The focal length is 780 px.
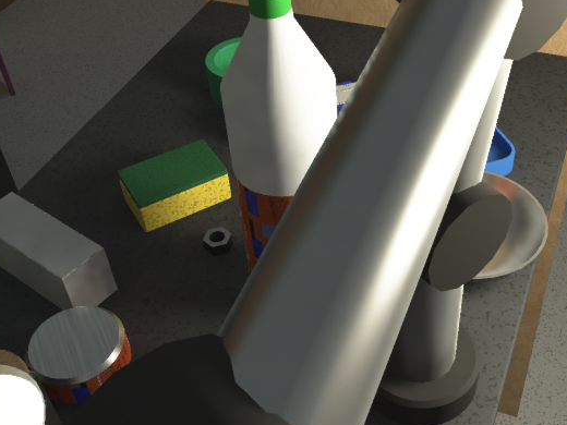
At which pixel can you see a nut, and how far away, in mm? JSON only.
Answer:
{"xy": [215, 237], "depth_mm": 799}

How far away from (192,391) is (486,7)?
0.764ft

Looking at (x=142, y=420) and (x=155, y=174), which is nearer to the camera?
(x=142, y=420)

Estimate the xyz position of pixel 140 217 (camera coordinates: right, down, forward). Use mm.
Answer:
(-148, 5, 809)

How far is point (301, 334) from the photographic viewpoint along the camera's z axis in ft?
0.811

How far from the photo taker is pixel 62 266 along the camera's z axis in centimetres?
71.0

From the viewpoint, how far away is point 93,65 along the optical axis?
105.23 inches

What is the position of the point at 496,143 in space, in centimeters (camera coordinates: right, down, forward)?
(24.3, -7.9, 87.3)

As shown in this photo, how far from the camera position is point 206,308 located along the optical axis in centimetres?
73.8

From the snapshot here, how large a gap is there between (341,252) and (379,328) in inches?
1.14

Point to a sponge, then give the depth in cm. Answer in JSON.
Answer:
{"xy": [175, 184], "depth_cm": 81.1}

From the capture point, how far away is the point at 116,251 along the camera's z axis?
804 millimetres

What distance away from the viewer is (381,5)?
1068 millimetres

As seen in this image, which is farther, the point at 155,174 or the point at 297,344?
the point at 155,174

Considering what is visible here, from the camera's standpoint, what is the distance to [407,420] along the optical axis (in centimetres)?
62.0

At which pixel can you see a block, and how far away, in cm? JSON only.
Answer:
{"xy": [45, 253], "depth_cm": 72.5}

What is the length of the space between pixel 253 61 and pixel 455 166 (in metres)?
0.268

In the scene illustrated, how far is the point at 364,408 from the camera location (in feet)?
0.837

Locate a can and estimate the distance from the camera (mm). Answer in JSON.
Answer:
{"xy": [77, 352], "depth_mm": 669}

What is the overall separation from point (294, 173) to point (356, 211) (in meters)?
0.321
